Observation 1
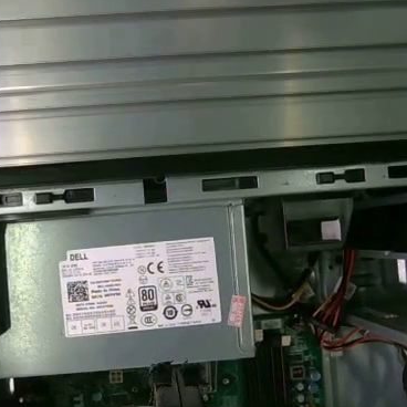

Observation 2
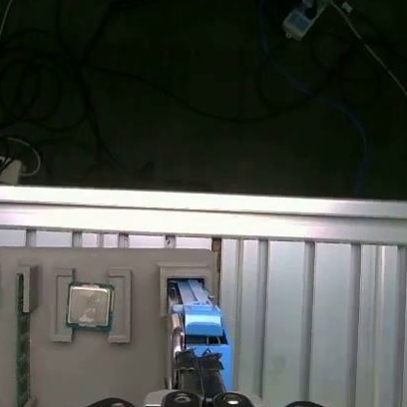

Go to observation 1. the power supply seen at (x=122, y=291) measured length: 12 cm
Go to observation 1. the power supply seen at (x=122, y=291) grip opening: 8 cm
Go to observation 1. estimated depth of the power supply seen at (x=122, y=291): 21 cm
